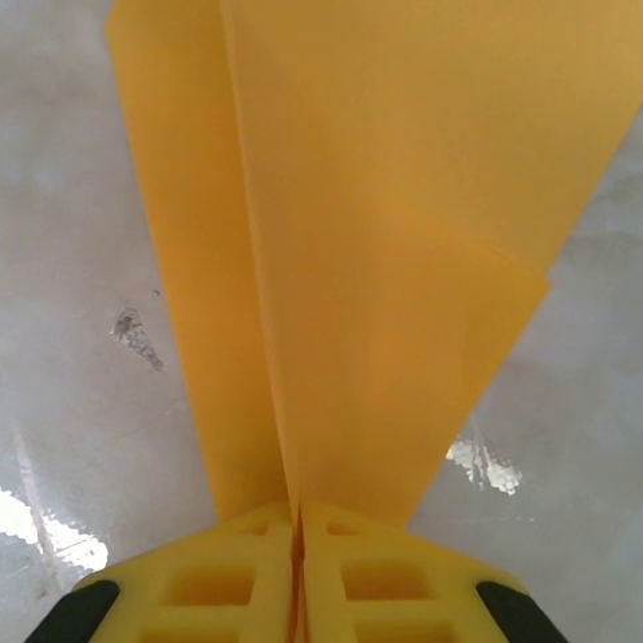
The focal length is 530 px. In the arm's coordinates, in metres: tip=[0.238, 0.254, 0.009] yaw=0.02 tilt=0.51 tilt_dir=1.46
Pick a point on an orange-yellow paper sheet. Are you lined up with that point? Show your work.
Orange-yellow paper sheet: pixel (421, 157)
Where the gripper would land: (300, 521)
Offset right in the image ≈ 0.022 m
Offset up in the image ≈ 0.067 m
Image right, in the arm's axes = (cos(yaw), sin(yaw)) = (cos(0.02), sin(0.02)) = (1.000, 0.020)
Image up, in the arm's axes = (-sin(yaw), cos(yaw)) = (-0.020, 1.000)
Move = offset right · image right + offset up · image up = 0.022 · (1.000, 0.020) + 0.067 · (-0.020, 1.000) = (0.021, 0.067) m
New position = tip + move = (0.238, 0.254) + (0.021, 0.067) = (0.259, 0.321) m
Length of the move = √(0.021² + 0.067²) = 0.070 m
Lined up (within 0.02 m)? 0.070 ≥ 0.02, so no
